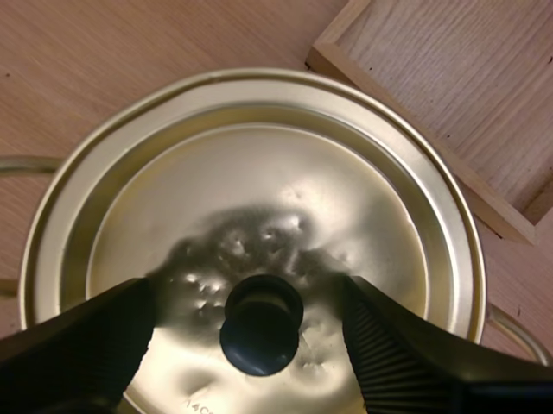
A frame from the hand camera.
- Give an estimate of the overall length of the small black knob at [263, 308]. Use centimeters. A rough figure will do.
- Best guess, 3 centimeters.
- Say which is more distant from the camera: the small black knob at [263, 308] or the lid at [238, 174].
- The more distant is the lid.
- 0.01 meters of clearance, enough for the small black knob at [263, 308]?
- No.
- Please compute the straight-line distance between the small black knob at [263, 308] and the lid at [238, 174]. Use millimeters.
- Just about 50 millimeters.
